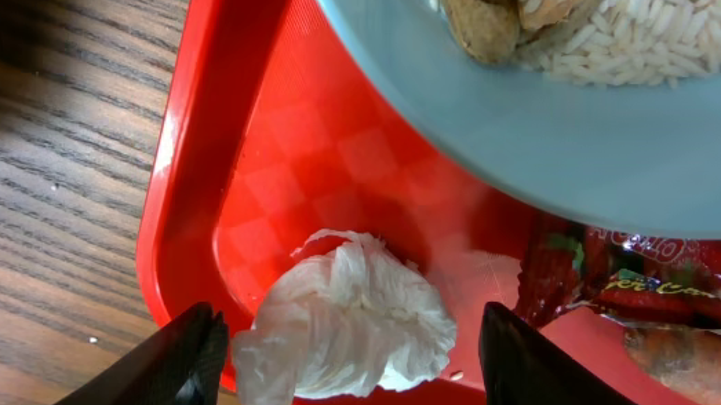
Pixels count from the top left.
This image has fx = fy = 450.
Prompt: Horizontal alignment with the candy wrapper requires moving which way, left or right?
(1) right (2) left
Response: (1) right

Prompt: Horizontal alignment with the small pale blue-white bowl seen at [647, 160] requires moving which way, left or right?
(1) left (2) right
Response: (2) right

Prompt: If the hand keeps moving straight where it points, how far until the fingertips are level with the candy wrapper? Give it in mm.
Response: 17 millimetres

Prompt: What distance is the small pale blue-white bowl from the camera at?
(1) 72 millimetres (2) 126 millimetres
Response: (1) 72 millimetres

